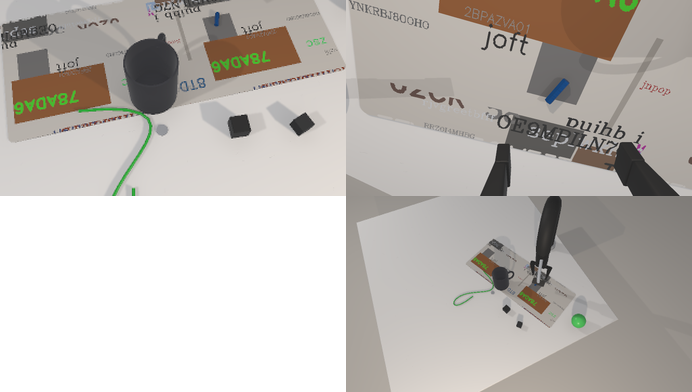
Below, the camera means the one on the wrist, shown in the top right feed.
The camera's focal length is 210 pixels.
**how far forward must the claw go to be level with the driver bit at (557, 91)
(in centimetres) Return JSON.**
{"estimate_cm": 9.5}

